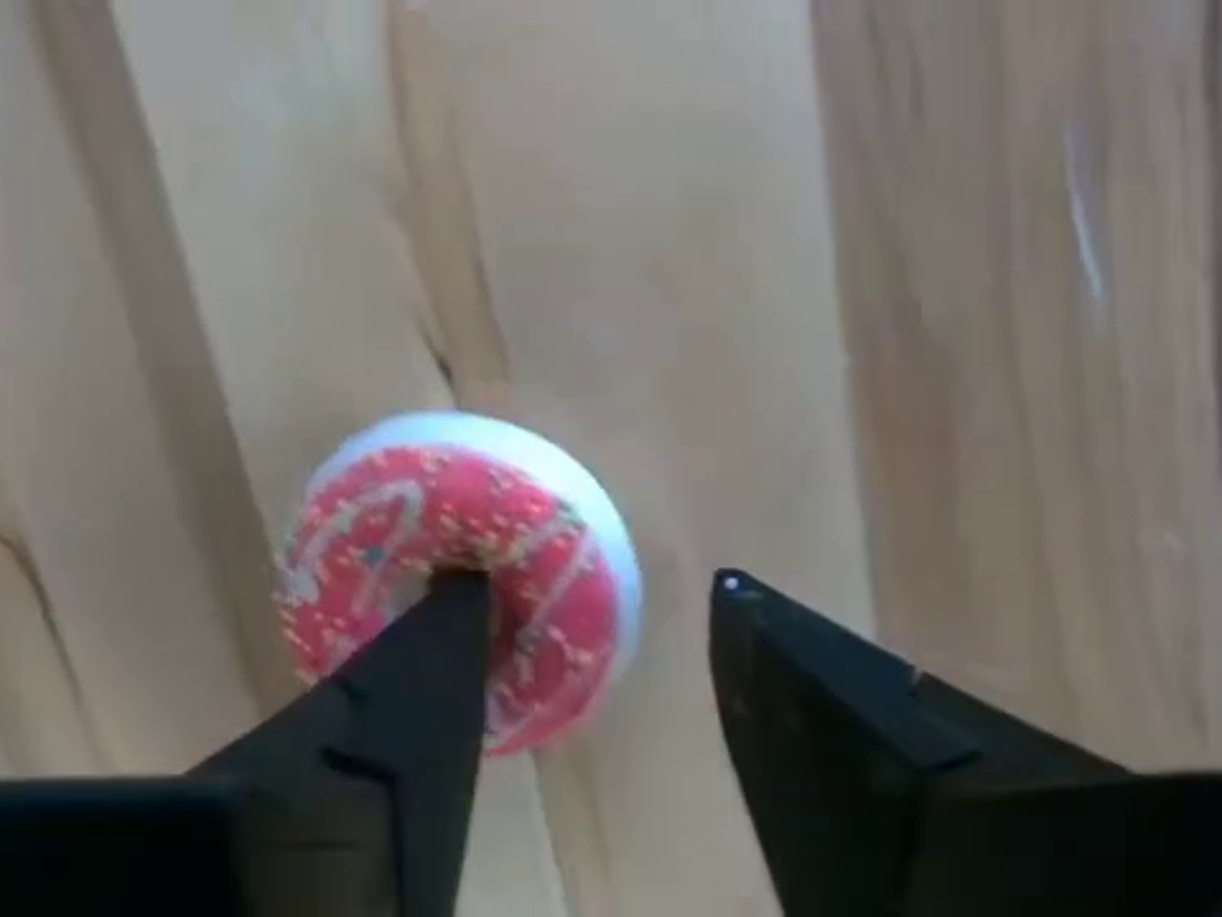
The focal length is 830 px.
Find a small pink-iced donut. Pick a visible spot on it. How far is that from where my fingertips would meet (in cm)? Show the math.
Where the fingertips would meet: pixel (608, 602), depth ≈ 10.9 cm
Small pink-iced donut: pixel (444, 492), depth ≈ 10.5 cm
Ahead = object depth − fingertip depth = 10.5 − 10.9 = -0.4 cm
Right of the fingertips ≈ -2.1 cm
Down from the fingertips ≈ -1.5 cm
Straight-line distance = √(ahead² + right² + down²) = √((-0.4)² + (-2.1)² + (-1.5)²) = 2.6 cm
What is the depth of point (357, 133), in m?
0.116
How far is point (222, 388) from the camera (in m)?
0.132
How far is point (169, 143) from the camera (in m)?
0.122
